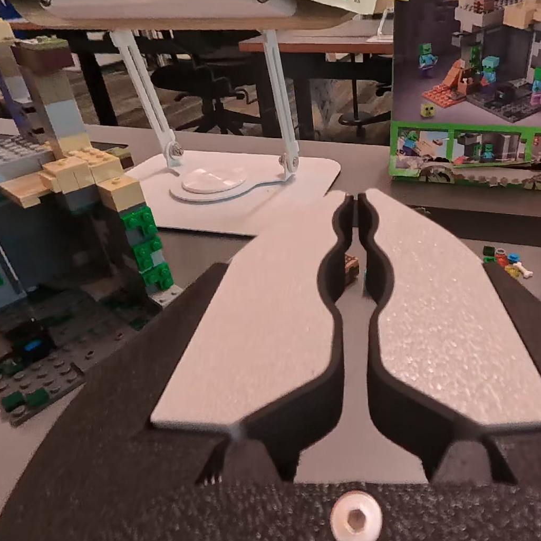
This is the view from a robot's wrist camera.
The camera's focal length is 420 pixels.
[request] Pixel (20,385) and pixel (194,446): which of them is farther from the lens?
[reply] Pixel (20,385)
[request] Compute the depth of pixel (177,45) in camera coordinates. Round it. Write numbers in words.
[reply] One hundred seventy-seven centimetres
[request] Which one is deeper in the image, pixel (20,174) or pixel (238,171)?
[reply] Pixel (238,171)
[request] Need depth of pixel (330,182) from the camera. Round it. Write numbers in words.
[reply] Forty-one centimetres
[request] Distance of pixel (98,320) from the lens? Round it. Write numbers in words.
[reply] Twenty-nine centimetres
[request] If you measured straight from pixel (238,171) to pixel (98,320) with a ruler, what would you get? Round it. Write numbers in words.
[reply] Twenty-one centimetres
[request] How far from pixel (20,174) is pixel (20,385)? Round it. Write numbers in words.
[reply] Twelve centimetres
